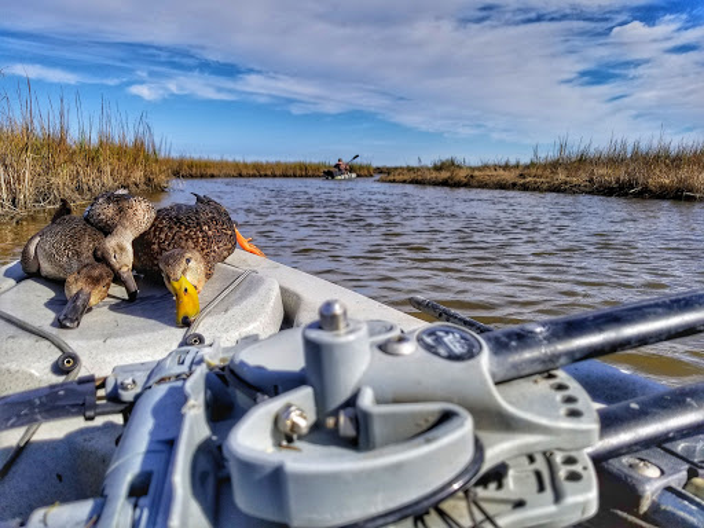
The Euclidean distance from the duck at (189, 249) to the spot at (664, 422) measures 0.776 m.
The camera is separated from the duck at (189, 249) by 1.073 m.
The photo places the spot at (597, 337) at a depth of 0.540 m.
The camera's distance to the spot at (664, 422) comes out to 0.562 m.
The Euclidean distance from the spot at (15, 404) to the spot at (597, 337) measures 0.537 m.
